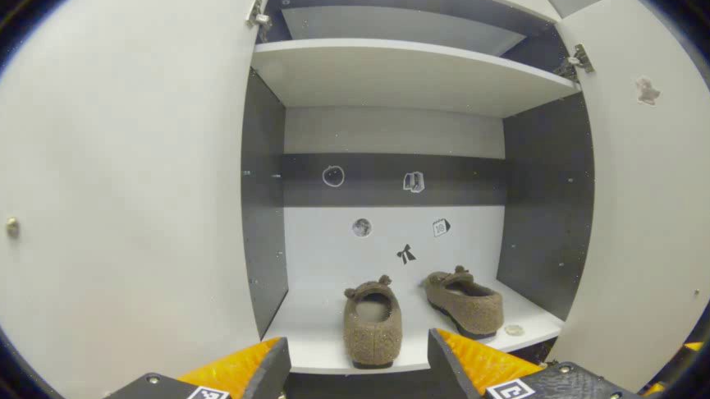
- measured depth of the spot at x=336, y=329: 0.38 m
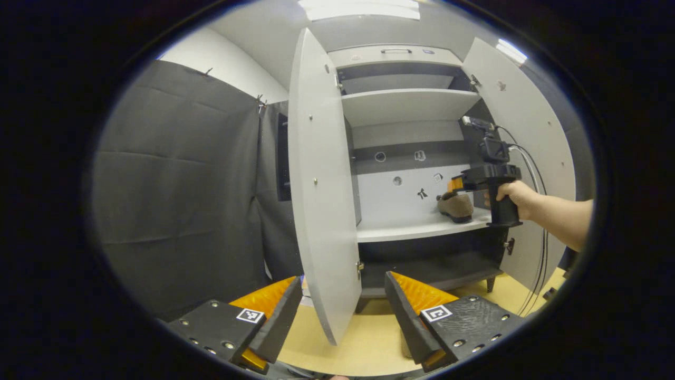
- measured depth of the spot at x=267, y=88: 1.47 m
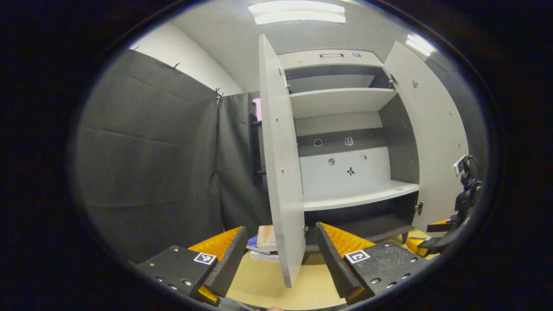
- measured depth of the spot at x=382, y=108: 0.54 m
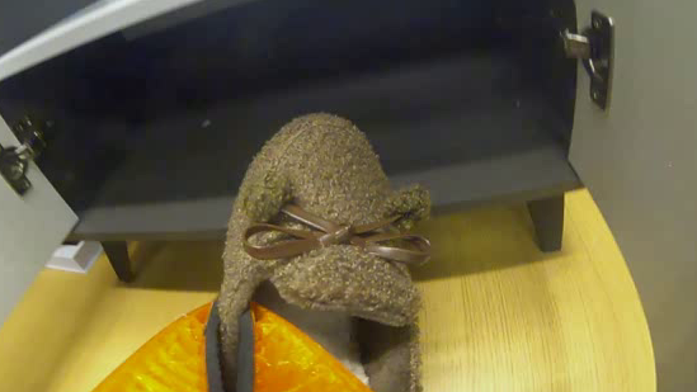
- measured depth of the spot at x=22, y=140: 0.29 m
